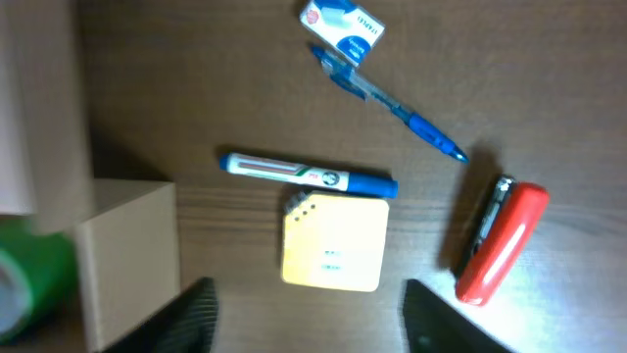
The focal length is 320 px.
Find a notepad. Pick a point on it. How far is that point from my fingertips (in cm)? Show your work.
Where the fingertips would meet: pixel (309, 292), depth: about 9.5 cm
Notepad: pixel (334, 224), depth: about 24.9 cm
Forward = object depth - fingertip depth = 24.9 - 9.5 = 15.4 cm
Right of the fingertips: about 1.9 cm
Down from the fingertips: about 0.3 cm
Total distance = sqrt(forward^2 + right^2 + down^2) = sqrt(15.4^2 + 1.9^2 + 0.3^2) = 15.5 cm
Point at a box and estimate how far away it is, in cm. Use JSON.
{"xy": [334, 19], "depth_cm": 22.0}
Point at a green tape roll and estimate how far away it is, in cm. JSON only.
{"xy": [37, 259], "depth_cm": 24.5}
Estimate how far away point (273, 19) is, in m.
0.237
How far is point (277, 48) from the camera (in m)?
0.241
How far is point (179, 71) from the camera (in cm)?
24.9
